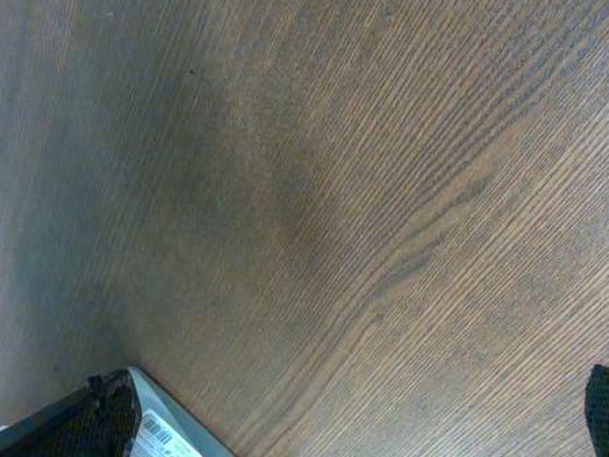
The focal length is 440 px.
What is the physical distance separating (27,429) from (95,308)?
0.328m

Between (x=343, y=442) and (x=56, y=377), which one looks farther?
(x=56, y=377)

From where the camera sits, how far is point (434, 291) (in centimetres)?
24.2

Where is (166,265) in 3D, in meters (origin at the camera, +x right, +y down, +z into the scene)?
(-0.098, 0.027, 0.329)

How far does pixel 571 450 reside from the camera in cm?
22.6

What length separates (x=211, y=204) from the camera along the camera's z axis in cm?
29.8

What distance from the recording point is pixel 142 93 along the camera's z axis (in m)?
0.303

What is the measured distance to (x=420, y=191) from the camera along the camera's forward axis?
0.232 m

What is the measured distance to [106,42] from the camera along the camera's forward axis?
12.09 inches

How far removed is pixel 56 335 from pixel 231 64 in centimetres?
29.4

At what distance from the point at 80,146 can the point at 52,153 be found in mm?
32

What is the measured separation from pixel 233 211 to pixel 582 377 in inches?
8.81

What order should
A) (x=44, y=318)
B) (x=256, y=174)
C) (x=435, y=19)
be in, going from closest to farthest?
(x=435, y=19) < (x=256, y=174) < (x=44, y=318)

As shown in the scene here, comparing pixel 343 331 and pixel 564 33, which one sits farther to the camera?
pixel 343 331

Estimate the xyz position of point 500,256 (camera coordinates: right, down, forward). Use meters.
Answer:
(0.103, 0.015, 0.221)

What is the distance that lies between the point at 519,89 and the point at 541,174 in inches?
1.67

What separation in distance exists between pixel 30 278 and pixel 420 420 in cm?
34.6

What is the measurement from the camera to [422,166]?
0.751 ft

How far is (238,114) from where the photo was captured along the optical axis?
27.3 cm

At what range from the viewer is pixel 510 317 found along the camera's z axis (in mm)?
225

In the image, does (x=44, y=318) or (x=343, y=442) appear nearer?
(x=343, y=442)

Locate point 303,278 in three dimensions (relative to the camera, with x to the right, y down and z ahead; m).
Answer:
(0.000, 0.031, 0.278)

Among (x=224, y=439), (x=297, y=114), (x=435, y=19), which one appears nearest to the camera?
(x=435, y=19)
